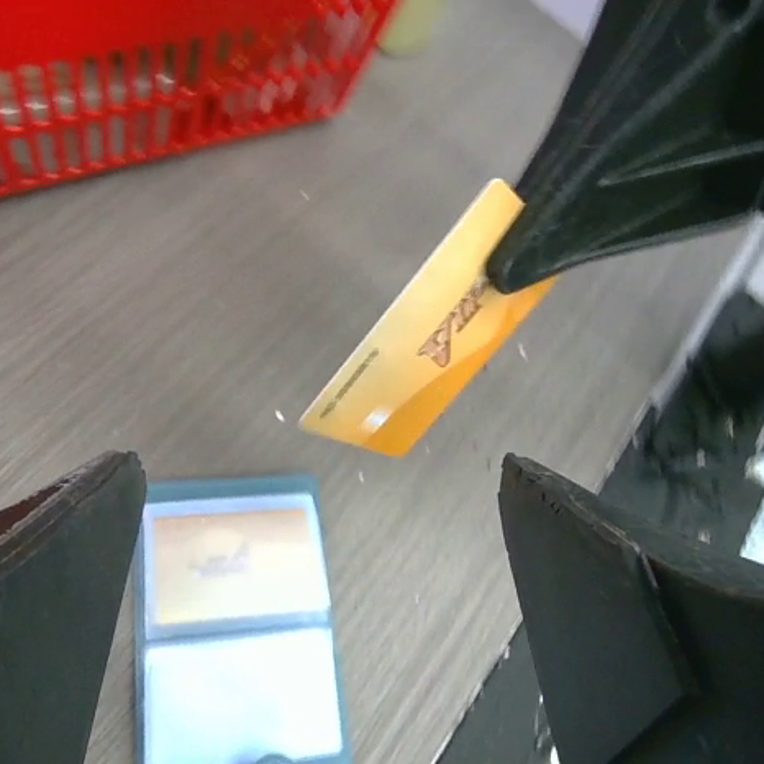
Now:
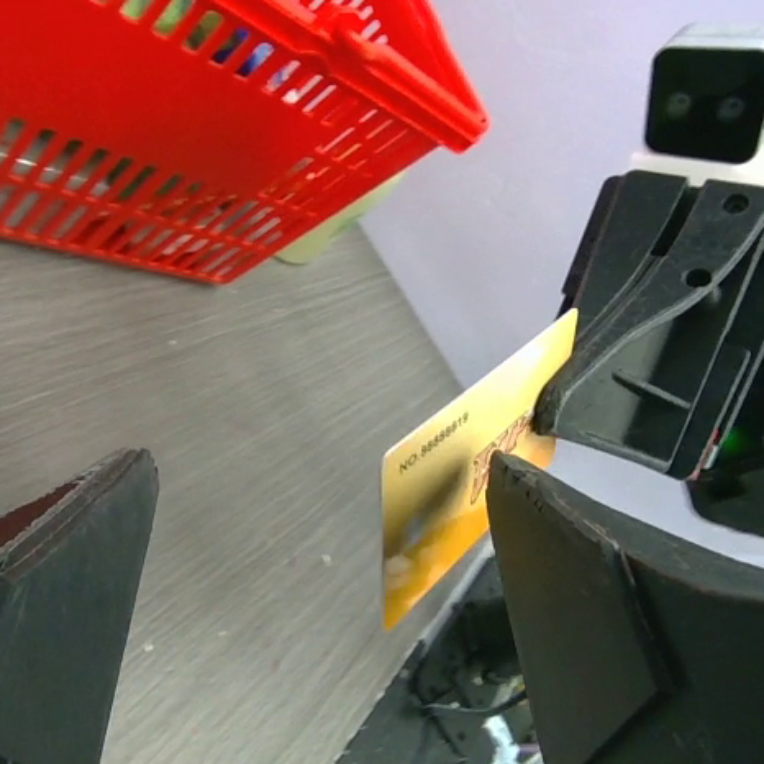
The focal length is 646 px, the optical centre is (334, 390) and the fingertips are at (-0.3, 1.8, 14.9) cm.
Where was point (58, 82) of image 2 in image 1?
[65, 9]
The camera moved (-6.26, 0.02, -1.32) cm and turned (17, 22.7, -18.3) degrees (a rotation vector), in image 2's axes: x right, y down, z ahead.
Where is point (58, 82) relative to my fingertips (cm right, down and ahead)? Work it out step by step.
Same point in image 1: (65, 9)
Lens distortion: small
Corrected for the turn = (65, 9) rotated by (-17, -22.7, 18.3) degrees = (-103, 72)
Parallax in x = -103 - 58 = -161 px
Pixels from centre = -103 - 334 = -437 px
Depth = (focal length * move right - pixels from centre * move ahead) / parallax = (646 * (-6.26) - (-437) * (-1.32)) / (-161) = (-4043.96 - 576.84) / (-161) = -4620.8 / (-161) = 28.7 cm
Right of the camera ~ -12.4 cm
Down from the camera ~ -13.8 cm
From the fingertips = (right, down, depth) - fingertips = (-12.4, -13.8, 28.7) - (-0.3, 1.8, 14.9) = (-12.1, -15.6, 13.8) cm
Between the fingers? no
